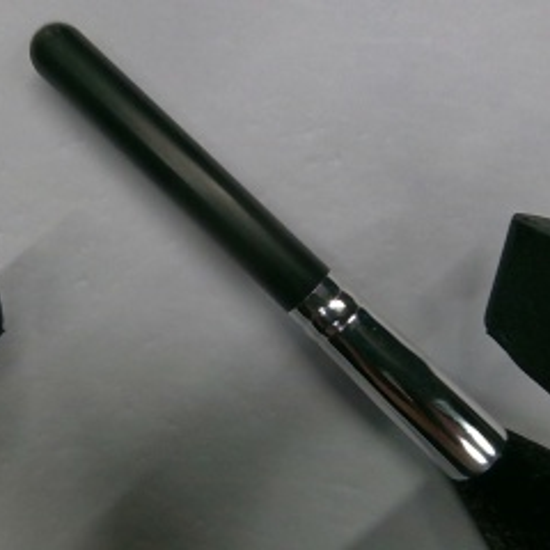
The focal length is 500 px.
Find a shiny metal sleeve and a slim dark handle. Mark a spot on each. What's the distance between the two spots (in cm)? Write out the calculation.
Shiny metal sleeve: at (459, 436), depth ≈ 9.2 cm
Slim dark handle: at (74, 67), depth ≈ 9.8 cm
Difference across the image ≈ 10.2 cm
Depth difference = 9.8 − 9.2 = 0.6 cm
Total distance = √(difference across the image² + depth difference²) = √(10.2² + 0.6²) = 10.2 cm
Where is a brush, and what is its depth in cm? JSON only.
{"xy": [541, 503], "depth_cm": 9.5}
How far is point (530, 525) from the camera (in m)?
0.10
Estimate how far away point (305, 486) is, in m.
0.10
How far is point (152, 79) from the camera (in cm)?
10.5
